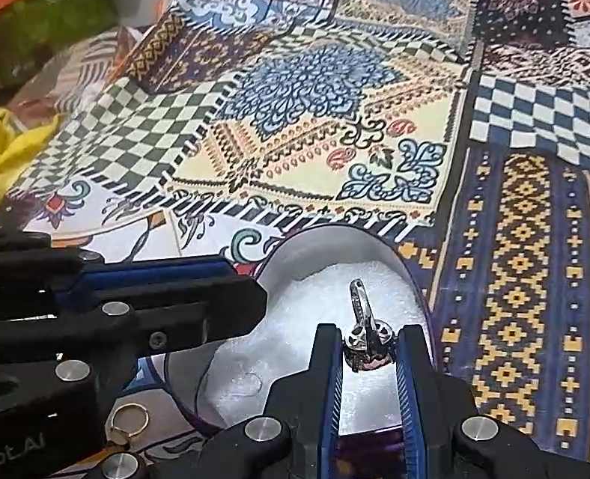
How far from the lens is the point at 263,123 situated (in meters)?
0.300

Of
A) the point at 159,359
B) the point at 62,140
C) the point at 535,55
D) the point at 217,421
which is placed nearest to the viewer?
the point at 217,421

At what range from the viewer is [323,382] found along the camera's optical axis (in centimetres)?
9.7

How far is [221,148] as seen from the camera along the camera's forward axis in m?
0.299

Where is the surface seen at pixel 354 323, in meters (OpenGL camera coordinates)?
(0.022, -0.031, -0.169)

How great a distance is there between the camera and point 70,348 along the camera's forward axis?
0.091m

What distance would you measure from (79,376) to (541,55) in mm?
589

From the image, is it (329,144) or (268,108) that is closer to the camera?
(329,144)

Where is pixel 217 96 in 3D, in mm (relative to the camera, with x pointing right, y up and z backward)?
(-61, 108, -341)

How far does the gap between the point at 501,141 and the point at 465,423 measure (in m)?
0.214

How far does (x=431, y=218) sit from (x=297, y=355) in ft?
0.323

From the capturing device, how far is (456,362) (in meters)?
0.165

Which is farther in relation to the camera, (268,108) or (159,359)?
(268,108)

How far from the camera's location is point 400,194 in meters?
0.237

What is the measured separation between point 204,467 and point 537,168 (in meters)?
0.229

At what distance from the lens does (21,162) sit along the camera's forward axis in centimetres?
54.2

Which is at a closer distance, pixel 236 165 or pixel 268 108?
pixel 236 165

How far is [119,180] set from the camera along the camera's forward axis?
297 mm

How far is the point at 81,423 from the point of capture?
2.99 inches

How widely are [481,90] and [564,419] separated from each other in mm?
221

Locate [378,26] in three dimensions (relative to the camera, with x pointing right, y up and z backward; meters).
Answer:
(0.093, 0.253, -0.502)

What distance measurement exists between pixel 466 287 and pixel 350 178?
98mm

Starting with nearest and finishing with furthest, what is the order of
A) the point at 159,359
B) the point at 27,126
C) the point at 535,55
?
the point at 159,359 < the point at 535,55 < the point at 27,126
